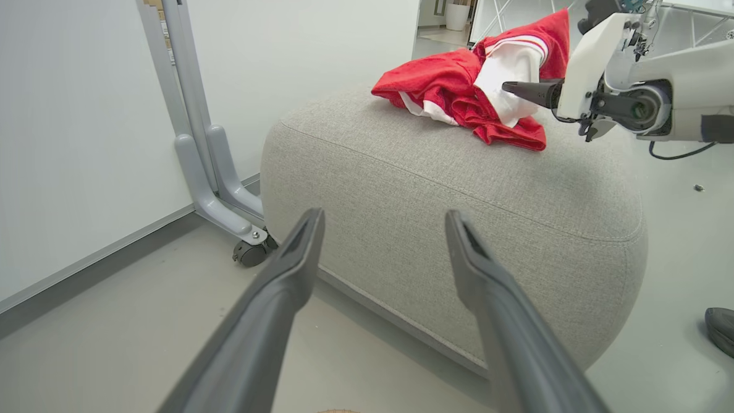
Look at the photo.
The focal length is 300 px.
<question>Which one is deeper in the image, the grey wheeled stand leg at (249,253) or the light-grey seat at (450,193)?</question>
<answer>The grey wheeled stand leg.</answer>
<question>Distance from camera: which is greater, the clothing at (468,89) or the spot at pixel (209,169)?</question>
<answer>The spot at pixel (209,169).</answer>
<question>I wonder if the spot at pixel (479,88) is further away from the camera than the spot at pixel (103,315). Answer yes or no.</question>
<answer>No.</answer>
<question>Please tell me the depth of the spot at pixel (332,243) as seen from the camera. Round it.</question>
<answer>0.46 meters.</answer>
